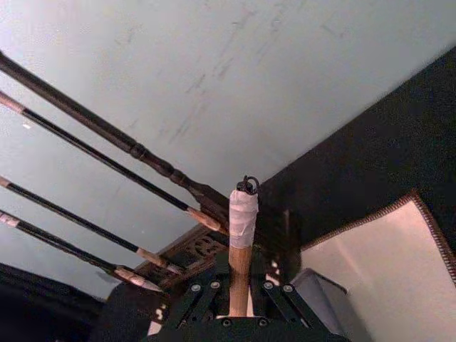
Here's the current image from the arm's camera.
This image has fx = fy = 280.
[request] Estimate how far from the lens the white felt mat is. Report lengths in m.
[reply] 0.213 metres.
